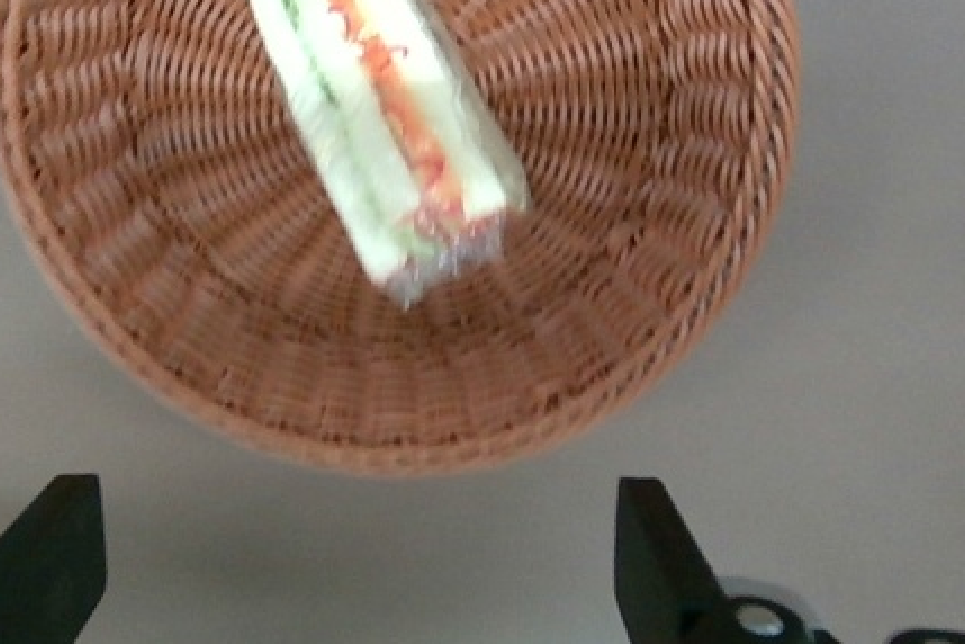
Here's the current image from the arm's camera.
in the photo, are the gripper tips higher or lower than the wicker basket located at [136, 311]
lower

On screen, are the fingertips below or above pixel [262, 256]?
below

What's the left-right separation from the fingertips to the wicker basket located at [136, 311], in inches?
left: 4.2 inches

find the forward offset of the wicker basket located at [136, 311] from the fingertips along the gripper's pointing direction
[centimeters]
~18.7 centimeters

